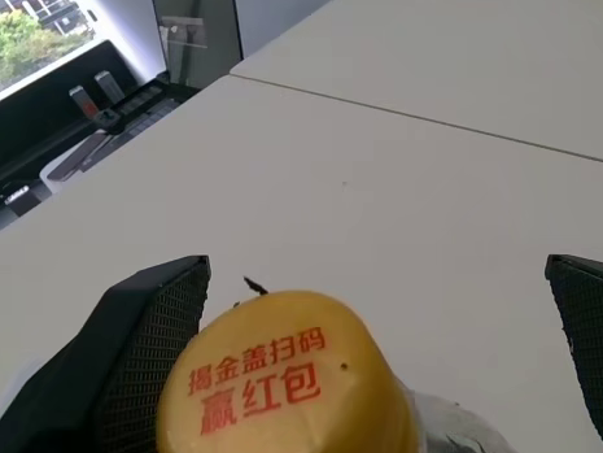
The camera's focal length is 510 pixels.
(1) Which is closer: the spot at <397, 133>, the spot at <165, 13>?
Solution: spot at <397, 133>
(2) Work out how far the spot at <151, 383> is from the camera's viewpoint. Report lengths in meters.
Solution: 0.071
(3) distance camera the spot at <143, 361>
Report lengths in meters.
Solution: 0.069
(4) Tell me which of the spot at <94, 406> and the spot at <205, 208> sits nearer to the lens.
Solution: spot at <94, 406>
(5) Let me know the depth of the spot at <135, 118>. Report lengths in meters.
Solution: 1.025
